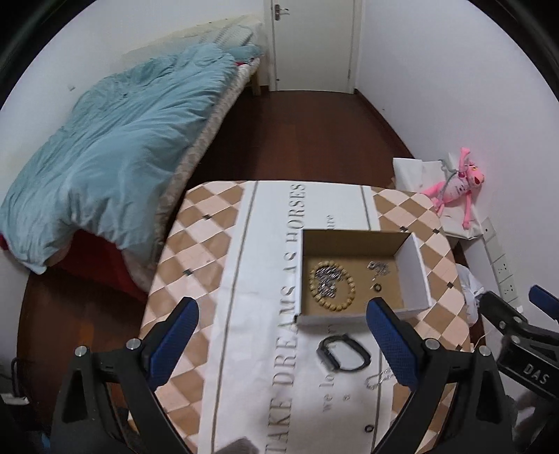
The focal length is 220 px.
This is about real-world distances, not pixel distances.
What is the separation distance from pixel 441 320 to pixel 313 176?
0.989m

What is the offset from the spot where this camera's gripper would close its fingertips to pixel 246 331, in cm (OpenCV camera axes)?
(-4.9, 10.0, 15.3)

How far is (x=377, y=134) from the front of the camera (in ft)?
4.625

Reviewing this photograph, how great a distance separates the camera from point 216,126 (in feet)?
2.326

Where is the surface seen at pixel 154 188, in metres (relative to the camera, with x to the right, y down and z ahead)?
(-0.258, -0.100, 0.375)

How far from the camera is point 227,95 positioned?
86.0 centimetres

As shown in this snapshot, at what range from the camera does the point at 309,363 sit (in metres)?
0.256

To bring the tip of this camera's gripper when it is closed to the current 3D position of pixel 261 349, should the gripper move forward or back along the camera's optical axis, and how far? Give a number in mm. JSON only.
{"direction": "forward", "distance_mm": 138}

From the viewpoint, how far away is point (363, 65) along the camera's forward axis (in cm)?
150.2

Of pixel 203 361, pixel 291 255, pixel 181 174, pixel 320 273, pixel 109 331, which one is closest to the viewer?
pixel 203 361

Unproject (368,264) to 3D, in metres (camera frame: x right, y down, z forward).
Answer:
(0.144, 0.045, 0.330)

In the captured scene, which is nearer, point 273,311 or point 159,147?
point 273,311

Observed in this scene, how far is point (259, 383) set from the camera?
240mm

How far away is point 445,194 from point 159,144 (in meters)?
1.013

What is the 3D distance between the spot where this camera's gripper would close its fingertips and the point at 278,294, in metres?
0.191

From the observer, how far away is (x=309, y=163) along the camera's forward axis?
3.920 feet

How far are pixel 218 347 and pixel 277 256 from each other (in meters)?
0.173

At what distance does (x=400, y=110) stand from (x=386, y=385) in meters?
1.585

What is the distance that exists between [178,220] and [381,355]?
437 millimetres

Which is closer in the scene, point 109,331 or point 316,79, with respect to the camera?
point 109,331

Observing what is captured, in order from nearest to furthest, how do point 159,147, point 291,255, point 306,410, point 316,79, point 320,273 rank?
1. point 306,410
2. point 320,273
3. point 291,255
4. point 159,147
5. point 316,79

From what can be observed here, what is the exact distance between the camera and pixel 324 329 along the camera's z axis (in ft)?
0.925

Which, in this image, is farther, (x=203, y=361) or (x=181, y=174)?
(x=181, y=174)

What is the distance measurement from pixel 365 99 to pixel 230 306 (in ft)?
7.303

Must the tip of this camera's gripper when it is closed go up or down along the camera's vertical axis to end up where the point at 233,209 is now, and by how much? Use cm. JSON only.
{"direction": "up", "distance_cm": 9.0}

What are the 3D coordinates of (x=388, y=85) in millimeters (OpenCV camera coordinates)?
(834, -1179, 1200)

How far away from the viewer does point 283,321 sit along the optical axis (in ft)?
0.958
